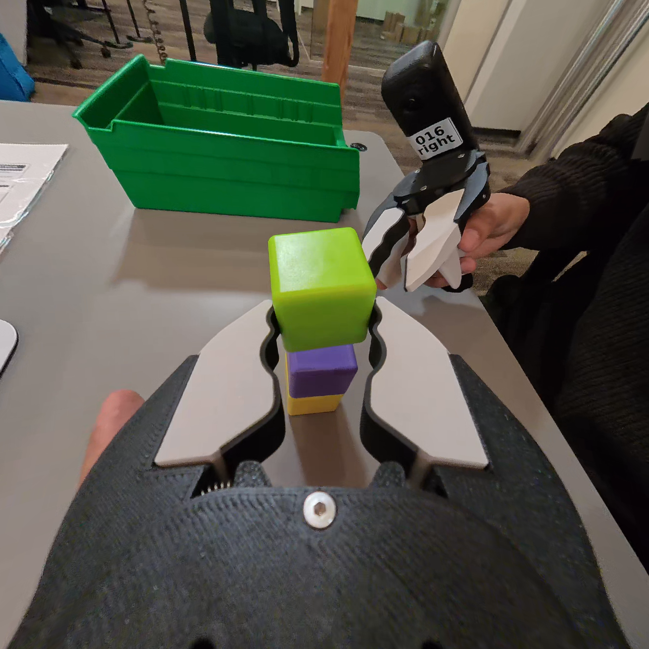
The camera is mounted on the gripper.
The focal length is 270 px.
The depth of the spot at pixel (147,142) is 278 millimetres.
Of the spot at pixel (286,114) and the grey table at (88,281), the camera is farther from the spot at pixel (286,114).
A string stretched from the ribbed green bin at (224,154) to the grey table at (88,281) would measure 193 millimetres.
